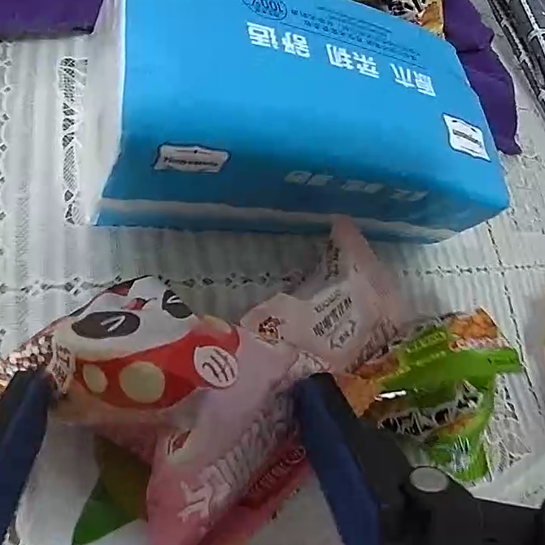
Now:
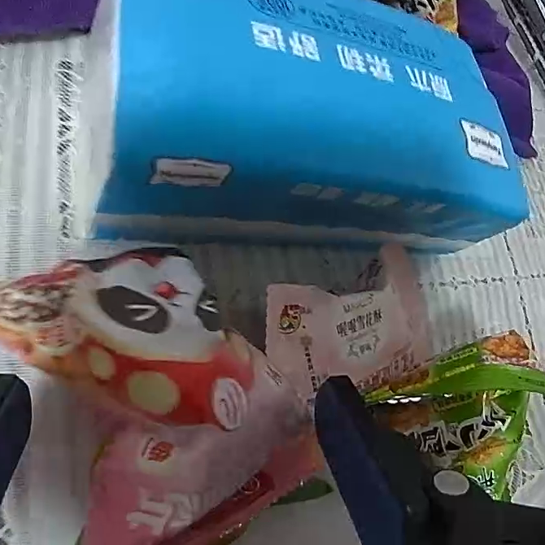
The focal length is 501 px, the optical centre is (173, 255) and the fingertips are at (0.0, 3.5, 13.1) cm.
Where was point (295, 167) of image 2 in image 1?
[288, 155]
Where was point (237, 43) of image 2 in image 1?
[234, 42]
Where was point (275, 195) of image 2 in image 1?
[269, 182]
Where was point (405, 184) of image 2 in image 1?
[390, 172]
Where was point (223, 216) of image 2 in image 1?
[219, 202]
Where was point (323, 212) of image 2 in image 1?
[313, 199]
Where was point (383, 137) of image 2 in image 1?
[370, 129]
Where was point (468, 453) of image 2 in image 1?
[443, 427]
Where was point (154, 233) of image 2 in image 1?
[154, 219]
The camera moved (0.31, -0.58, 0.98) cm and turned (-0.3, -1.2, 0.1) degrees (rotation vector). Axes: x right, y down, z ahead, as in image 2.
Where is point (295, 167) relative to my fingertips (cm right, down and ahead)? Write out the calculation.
In image 1: (288, 155)
Lens distortion: too large to triangulate
Depth by eye ~ 12.2 cm
Right of the camera = (x - centre x) * depth / focal length = (295 - 173) * 12.2 / 501 = 3.0 cm
Down from the camera = (y - centre y) * depth / focal length = (167 - 255) * 12.2 / 501 = -2.1 cm
From the fingertips = (right, down, depth) - fingertips = (3.0, -2.1, 12.2) - (0.0, 3.5, 13.1) = (3.0, -5.6, -0.9) cm
Would the fingertips close on that exact spot? no
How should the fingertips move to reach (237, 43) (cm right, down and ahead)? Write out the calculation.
In image 1: (234, 42)
Lens distortion: too large to triangulate
Depth by eye ~ 12.6 cm
Right of the camera ~ 1.8 cm
Down from the camera ~ -5.7 cm
From the fingertips = (right, down, depth) - fingertips = (1.8, -5.7, 12.6) - (0.0, 3.5, 13.1) = (1.8, -9.2, -0.5) cm
Would the fingertips close on that exact spot? no
